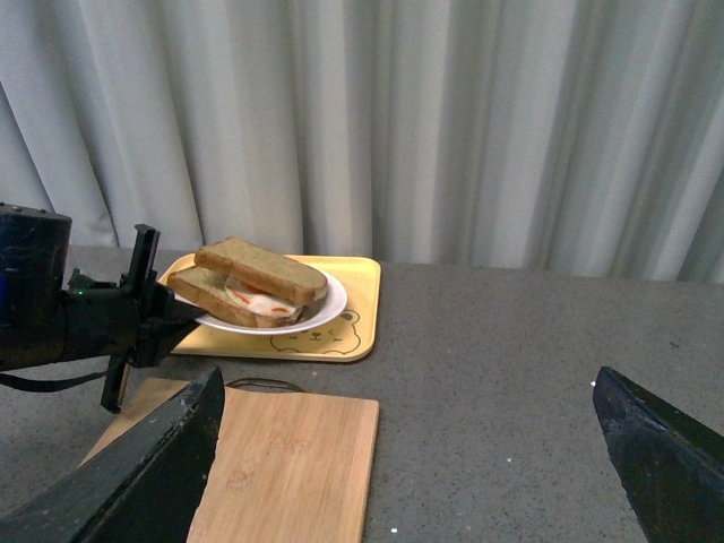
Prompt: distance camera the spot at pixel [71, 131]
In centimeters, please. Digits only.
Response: 65.9

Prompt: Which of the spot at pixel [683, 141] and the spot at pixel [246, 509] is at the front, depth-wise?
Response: spot at pixel [246, 509]

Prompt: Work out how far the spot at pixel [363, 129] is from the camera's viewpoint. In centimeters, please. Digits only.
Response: 62.9

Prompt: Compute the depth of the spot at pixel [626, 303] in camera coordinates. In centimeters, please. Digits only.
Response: 61.6

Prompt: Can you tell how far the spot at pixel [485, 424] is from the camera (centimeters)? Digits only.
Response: 43.1

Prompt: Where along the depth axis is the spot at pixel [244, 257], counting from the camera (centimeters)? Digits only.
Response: 53.4

